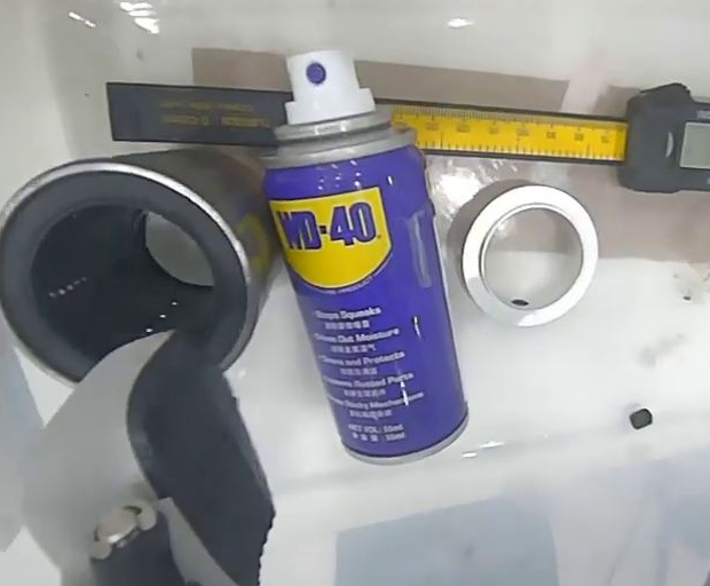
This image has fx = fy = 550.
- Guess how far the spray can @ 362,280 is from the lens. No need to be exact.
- 142 millimetres
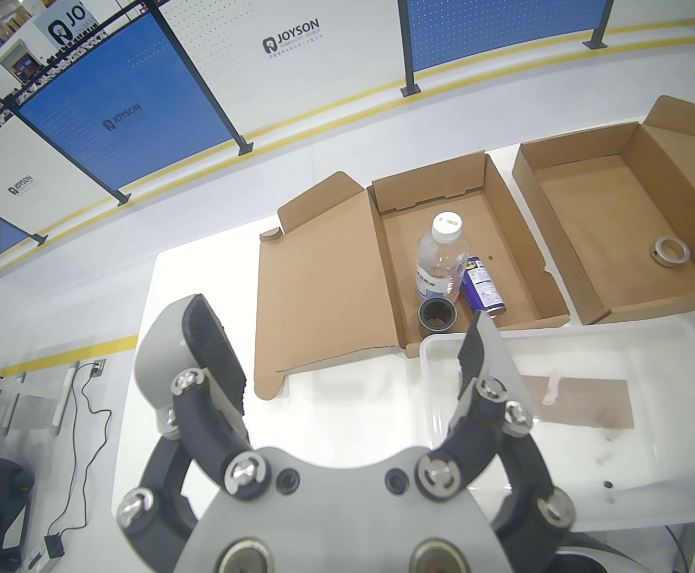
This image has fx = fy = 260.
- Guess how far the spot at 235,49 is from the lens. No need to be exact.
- 1705 millimetres
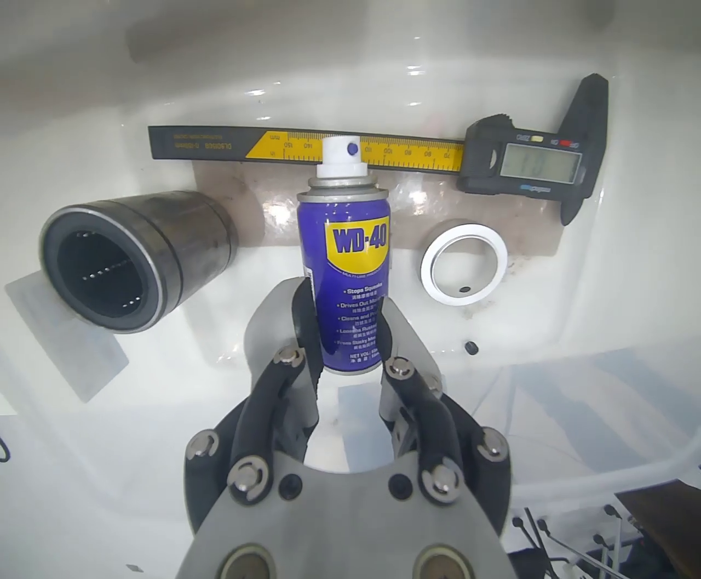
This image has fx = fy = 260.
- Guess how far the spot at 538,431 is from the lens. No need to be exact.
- 140 millimetres
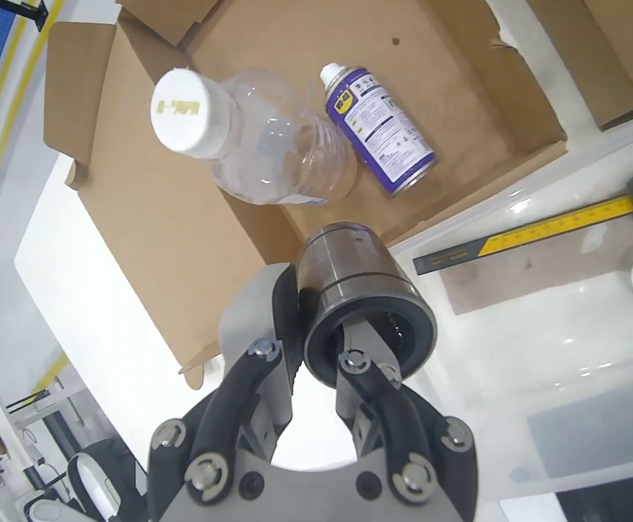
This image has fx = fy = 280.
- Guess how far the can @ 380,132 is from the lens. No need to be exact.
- 211 millimetres
